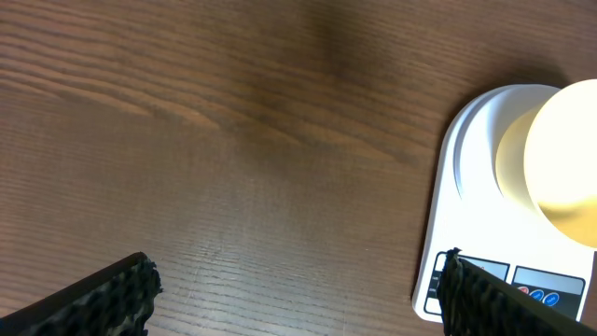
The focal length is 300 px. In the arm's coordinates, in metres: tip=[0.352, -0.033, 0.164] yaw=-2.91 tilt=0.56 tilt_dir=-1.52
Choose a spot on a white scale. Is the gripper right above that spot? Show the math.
White scale: pixel (506, 241)
Where the gripper would land: (278, 225)
Gap right in the image ≈ 0.195 m
Gap up in the image ≈ -0.012 m
Image right, in the arm's axes = (cos(yaw), sin(yaw)) = (cos(-2.91), sin(-2.91)) = (-0.973, -0.230)
Image up, in the arm's axes = (-sin(yaw), cos(yaw)) = (0.230, -0.973)
Move = gap right × image right + gap up × image up = 0.195 × (-0.973, -0.230) + (-0.012) × (0.230, -0.973) = (-0.192, -0.033) m
Target = tip + move = (0.352, -0.033) + (-0.192, -0.033) = (0.160, -0.066) m
Length of the move = √((-0.192)² + (-0.033)²) = 0.195 m
Lined up (within 0.02 m)? 0.195 ≥ 0.02, so no
